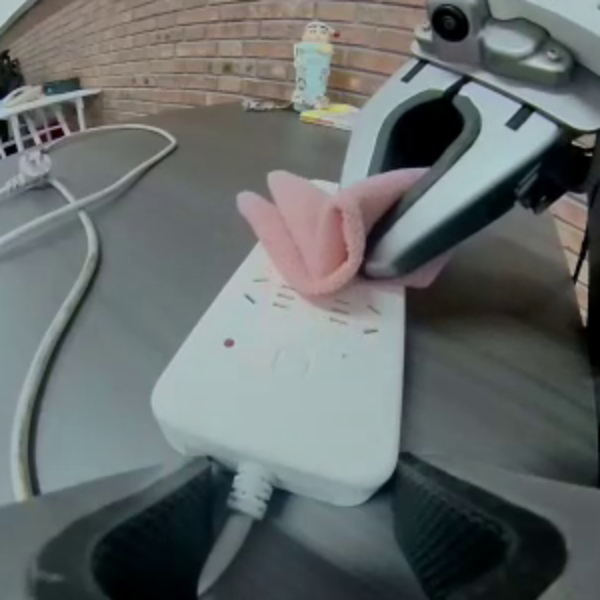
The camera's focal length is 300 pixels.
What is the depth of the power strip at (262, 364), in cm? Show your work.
True size: about 8.3 cm
Endpoints: (185, 341), (400, 405)
Size in pixels = sqrt((400 - 185)^2 + (405 - 341)^2) = 224 px
Depth = focal length * true size / size in pixels = 300 * 8.3 / 224 = 11.1 cm
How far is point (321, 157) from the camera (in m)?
0.401
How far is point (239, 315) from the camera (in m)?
0.125
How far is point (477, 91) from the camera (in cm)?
10.7
